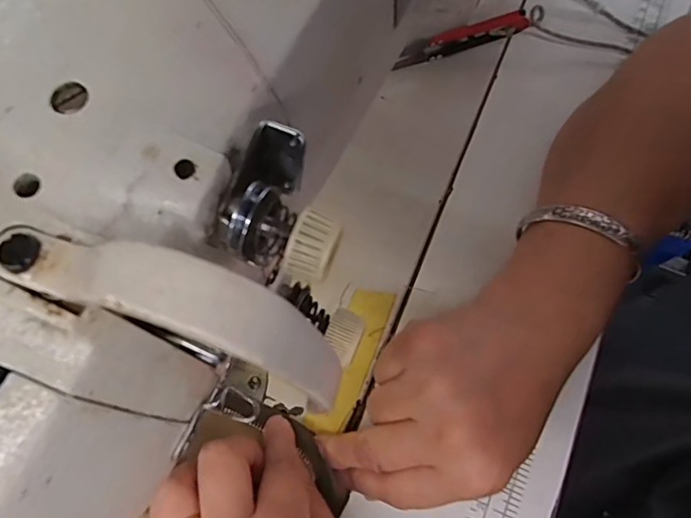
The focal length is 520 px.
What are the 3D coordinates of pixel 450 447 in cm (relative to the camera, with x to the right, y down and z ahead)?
(4.3, 7.8, 22.2)

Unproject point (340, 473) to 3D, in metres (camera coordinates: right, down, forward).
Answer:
(-0.003, 0.113, 0.278)

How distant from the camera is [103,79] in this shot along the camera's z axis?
105mm

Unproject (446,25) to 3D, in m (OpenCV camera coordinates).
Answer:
(0.067, -0.156, 0.351)

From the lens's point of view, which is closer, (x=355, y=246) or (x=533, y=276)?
(x=533, y=276)

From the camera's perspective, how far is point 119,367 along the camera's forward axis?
0.10 metres

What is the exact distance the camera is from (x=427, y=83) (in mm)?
368

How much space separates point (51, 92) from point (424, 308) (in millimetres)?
253

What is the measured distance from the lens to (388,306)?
12.59 inches

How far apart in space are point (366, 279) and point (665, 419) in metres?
0.29

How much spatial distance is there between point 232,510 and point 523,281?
0.576 feet

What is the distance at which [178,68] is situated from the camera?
0.353ft

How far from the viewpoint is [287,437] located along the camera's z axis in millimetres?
275

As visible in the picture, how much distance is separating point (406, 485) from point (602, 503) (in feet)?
0.83

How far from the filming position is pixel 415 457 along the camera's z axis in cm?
23.8

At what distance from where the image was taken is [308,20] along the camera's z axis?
0.12 metres

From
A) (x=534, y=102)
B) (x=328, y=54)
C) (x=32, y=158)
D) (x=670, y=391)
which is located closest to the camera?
(x=32, y=158)

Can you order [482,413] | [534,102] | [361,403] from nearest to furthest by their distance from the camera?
[482,413] → [361,403] → [534,102]

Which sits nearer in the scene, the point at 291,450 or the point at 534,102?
the point at 291,450

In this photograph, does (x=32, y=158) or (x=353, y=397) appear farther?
(x=353, y=397)

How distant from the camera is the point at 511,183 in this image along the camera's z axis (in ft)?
1.14

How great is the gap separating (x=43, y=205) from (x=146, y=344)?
0.04m

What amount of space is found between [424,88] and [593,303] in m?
0.18
